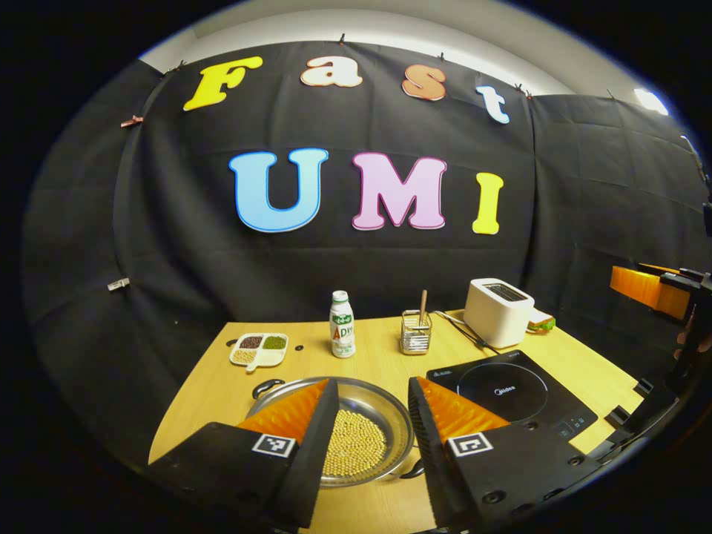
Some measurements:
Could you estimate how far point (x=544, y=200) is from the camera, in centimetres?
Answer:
79.5cm
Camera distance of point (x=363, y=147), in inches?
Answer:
28.8in
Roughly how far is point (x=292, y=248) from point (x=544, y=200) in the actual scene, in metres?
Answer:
1.105m
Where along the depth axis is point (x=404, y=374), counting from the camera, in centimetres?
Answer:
51.0cm
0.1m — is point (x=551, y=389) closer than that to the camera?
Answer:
no
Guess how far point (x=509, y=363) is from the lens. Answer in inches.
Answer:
16.4in
